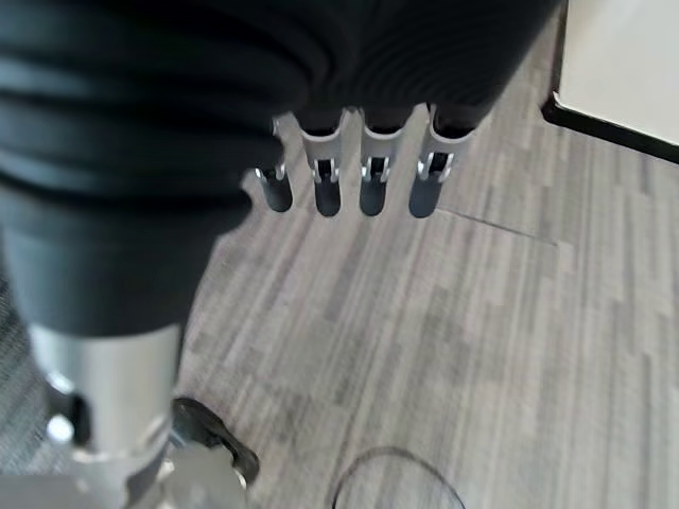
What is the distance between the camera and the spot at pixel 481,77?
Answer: 7.6 cm
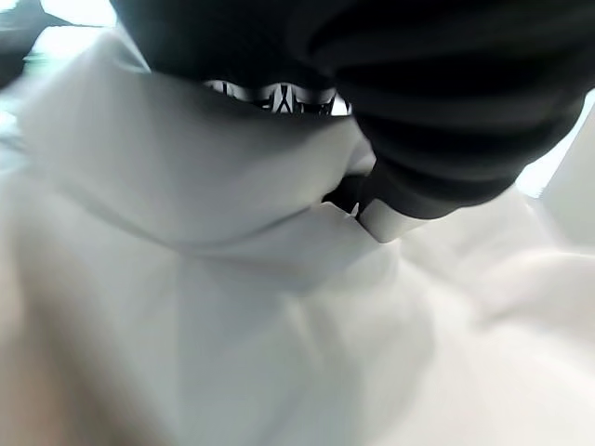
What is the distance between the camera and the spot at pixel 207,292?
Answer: 12.8 cm
